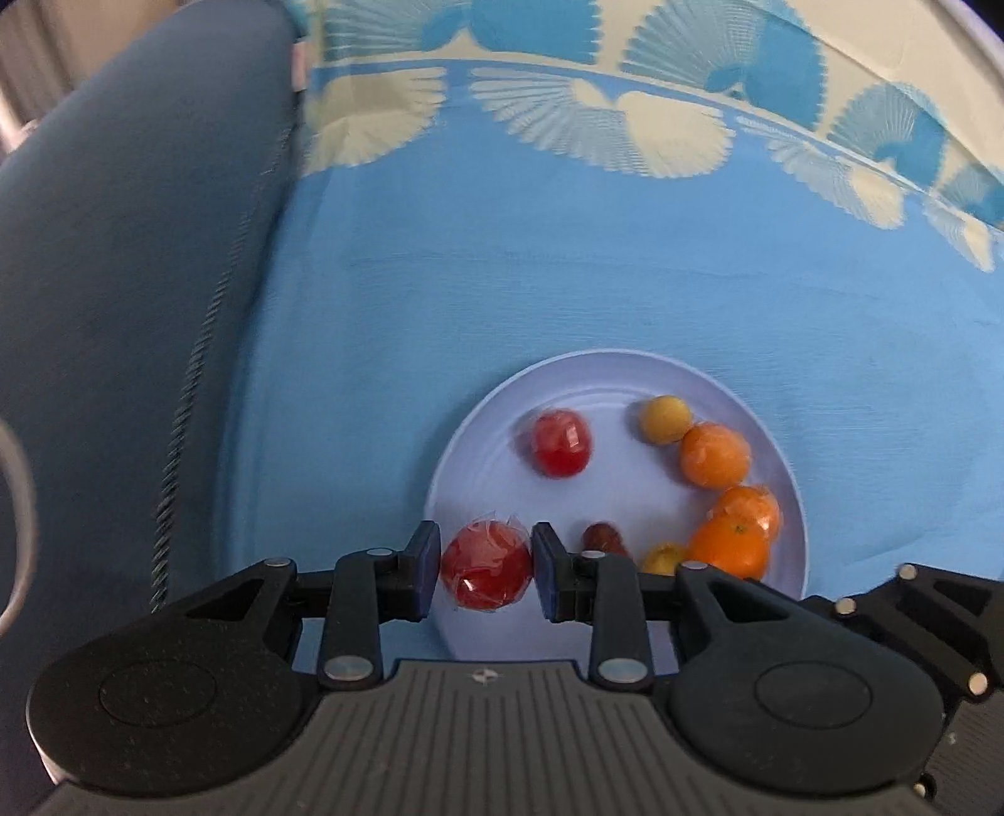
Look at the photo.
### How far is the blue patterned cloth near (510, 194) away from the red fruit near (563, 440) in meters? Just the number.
0.212

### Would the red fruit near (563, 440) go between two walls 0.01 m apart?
no

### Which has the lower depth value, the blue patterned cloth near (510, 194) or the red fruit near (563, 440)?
red fruit

